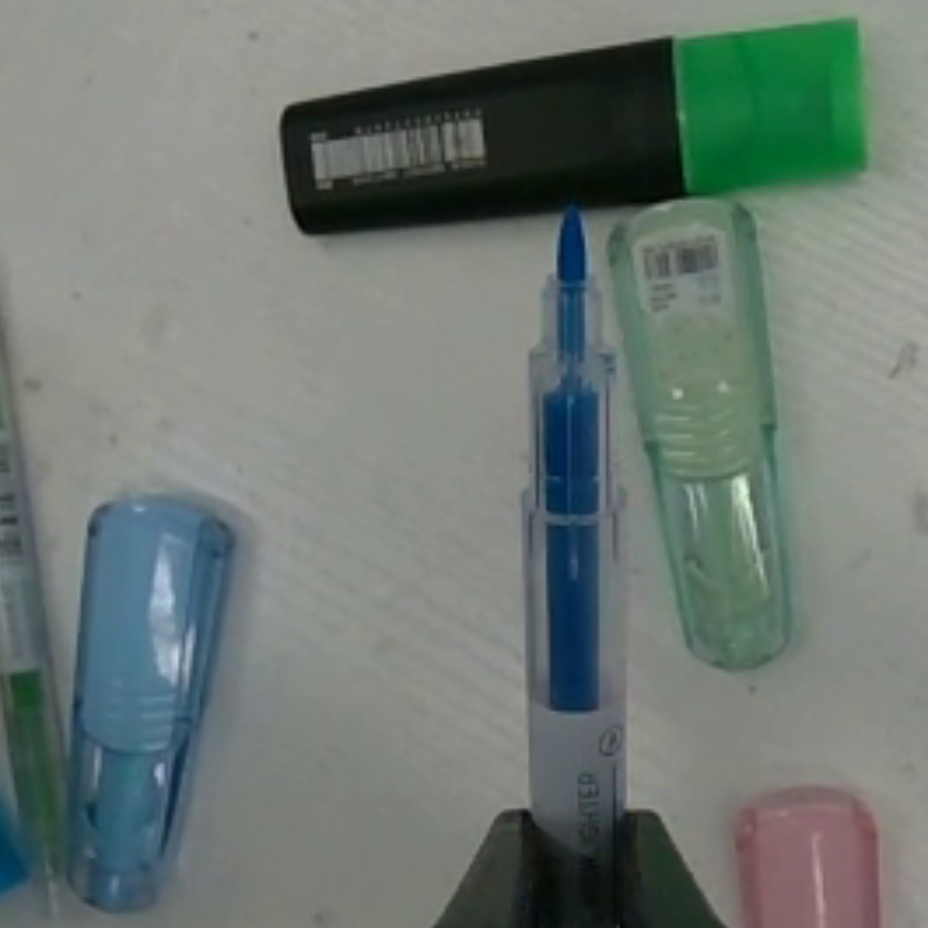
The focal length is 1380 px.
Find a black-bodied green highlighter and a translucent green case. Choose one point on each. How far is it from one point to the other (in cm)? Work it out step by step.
Black-bodied green highlighter: at (572, 124), depth ≈ 23.9 cm
Translucent green case: at (705, 432), depth ≈ 24.8 cm
Difference across the image ≈ 5.8 cm
Depth difference = 24.8 - 23.9 = 0.9 cm
Distance = √(difference across the image² + depth difference²) = √(5.8² + 0.9²) = 5.9 cm
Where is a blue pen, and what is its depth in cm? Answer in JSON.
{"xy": [569, 481], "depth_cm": 12.0}
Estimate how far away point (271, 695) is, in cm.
27.9
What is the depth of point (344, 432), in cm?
26.8
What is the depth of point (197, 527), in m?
0.27
